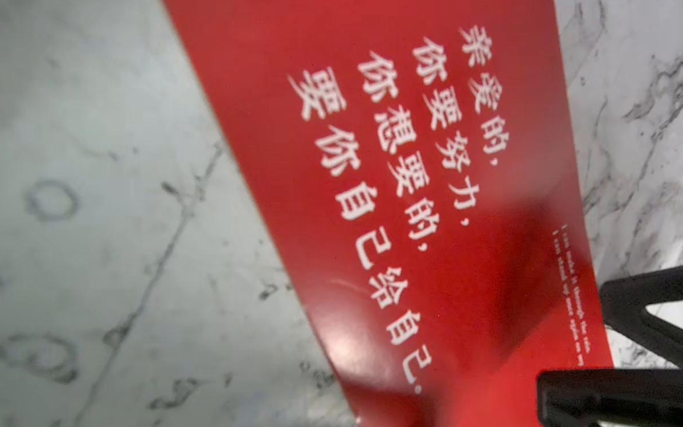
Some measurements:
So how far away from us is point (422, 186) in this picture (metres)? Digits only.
0.082
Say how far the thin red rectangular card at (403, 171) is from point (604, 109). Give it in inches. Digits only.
2.9
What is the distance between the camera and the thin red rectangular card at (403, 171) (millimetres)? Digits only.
80
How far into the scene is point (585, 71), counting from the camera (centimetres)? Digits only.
10.1
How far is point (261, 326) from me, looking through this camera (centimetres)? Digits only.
7.2
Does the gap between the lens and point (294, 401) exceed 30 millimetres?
Yes.
